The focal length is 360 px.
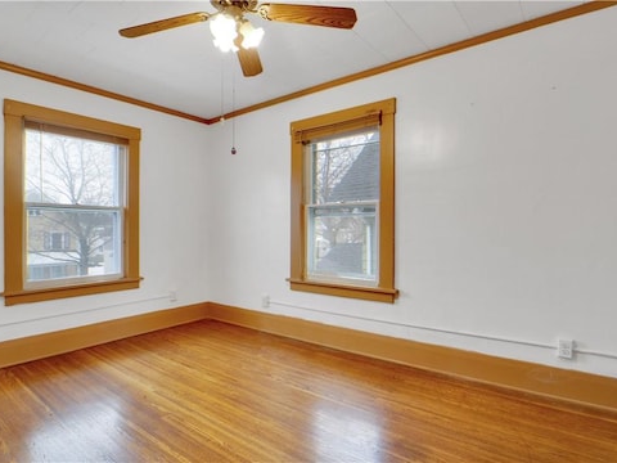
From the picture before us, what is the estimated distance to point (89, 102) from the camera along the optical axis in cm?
331

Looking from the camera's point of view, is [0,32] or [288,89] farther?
[288,89]

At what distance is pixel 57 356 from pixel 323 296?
2.51 meters

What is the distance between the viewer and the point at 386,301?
319 centimetres

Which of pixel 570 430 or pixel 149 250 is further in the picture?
pixel 149 250

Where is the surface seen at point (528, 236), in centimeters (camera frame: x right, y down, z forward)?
(151, 3, 265)

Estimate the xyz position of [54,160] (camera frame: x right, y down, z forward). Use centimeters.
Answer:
(-239, -67, 311)

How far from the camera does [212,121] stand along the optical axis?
175 inches

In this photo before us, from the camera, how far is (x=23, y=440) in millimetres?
1768

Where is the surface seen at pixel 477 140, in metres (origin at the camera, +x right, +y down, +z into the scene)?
(1.25, -0.68, 2.83)

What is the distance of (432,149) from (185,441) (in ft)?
8.86

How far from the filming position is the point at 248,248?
415cm

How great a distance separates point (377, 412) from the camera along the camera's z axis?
2.28 m

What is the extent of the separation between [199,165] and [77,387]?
2828 mm

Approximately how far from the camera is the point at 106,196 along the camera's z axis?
3534mm

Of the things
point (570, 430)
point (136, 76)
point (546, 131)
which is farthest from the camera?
point (136, 76)

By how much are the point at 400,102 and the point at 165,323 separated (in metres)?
3.38

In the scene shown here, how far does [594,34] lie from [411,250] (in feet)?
5.92

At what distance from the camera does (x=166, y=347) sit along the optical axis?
3321mm

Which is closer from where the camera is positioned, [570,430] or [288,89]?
[570,430]

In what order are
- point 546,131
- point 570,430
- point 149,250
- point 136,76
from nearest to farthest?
point 570,430 → point 546,131 → point 136,76 → point 149,250

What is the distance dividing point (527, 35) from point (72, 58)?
11.3 ft

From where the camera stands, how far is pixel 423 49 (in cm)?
294
